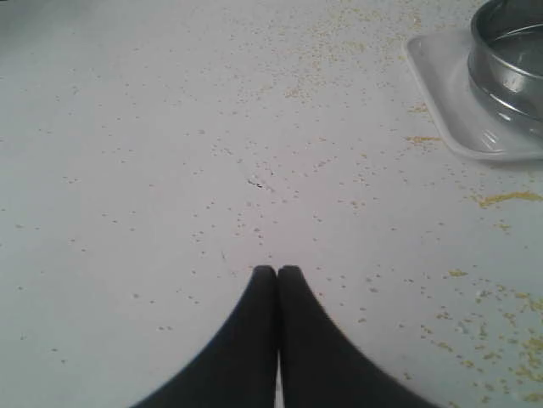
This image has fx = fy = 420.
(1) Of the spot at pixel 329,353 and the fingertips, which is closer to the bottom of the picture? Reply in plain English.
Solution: The spot at pixel 329,353 is nearer the bottom of the picture than the fingertips.
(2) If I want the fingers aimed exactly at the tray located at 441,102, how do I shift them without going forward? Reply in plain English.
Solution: The planar move that aligns the end effector with the tray located at 441,102 is 14.8 cm right and 1.0 cm up.
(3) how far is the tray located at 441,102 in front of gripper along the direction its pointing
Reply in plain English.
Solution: The axial distance from the jaws to the tray located at 441,102 is 26.9 cm.
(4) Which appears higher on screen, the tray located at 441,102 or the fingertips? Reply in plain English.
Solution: In the photo, the tray located at 441,102 appears higher than the fingertips.
